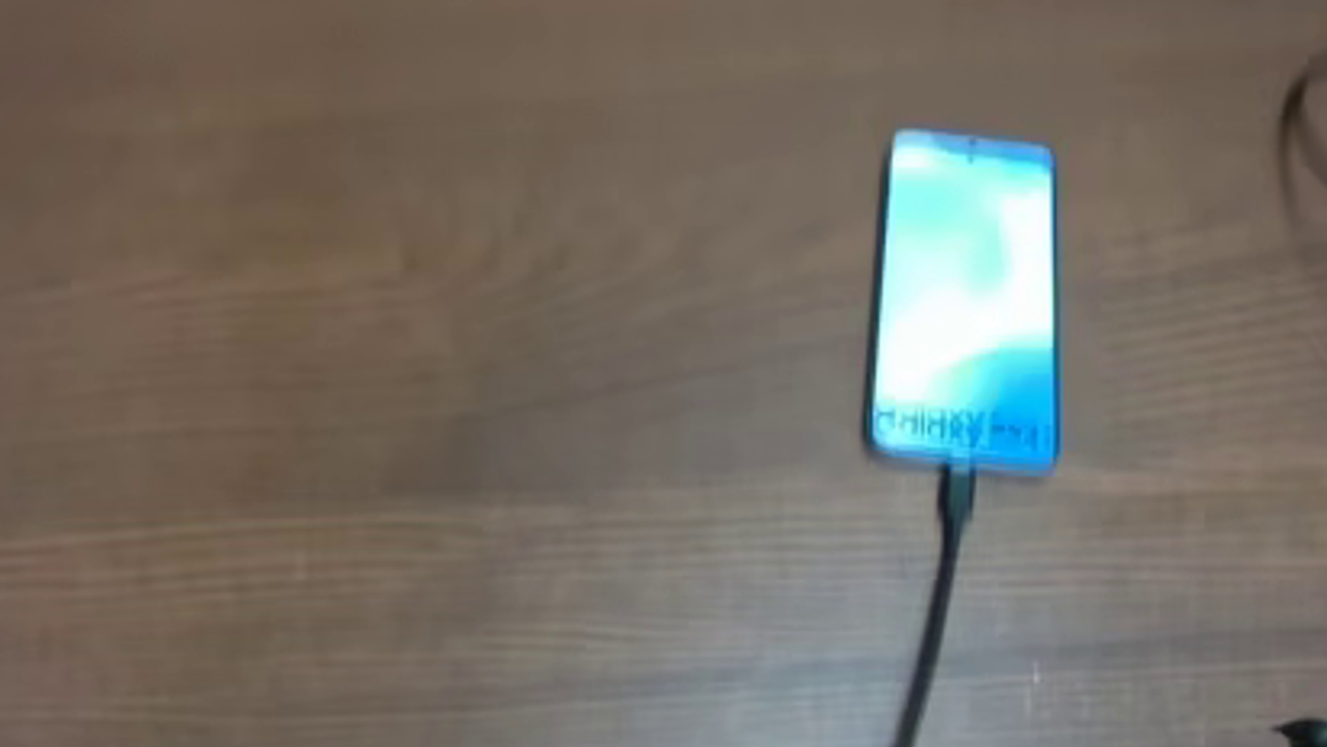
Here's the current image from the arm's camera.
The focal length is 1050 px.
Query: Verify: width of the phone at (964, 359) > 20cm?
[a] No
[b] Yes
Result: [a] No
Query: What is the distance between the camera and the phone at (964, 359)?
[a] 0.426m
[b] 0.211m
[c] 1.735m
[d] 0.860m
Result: [a] 0.426m
